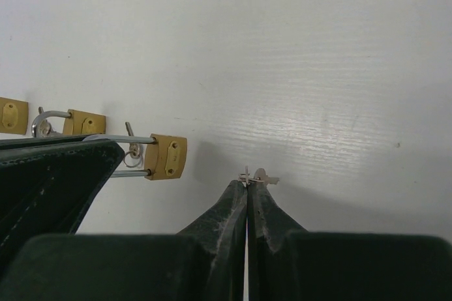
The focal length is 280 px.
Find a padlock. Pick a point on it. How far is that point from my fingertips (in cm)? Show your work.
Where the fingertips would meet: at (247, 189), depth ≈ 14.9 cm
Padlock: at (7, 110), depth ≈ 29.0 cm
Forward = object depth - fingertip depth = 29.0 - 14.9 = 14.1 cm
Right of the fingertips ≈ -25.3 cm
Down from the fingertips ≈ -6.5 cm
Distance = √(forward² + right² + down²) = √(14.1² + (-25.3)² + (-6.5)²) = 29.7 cm
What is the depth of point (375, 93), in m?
0.17
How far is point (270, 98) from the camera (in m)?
0.20
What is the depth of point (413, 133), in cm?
16.1
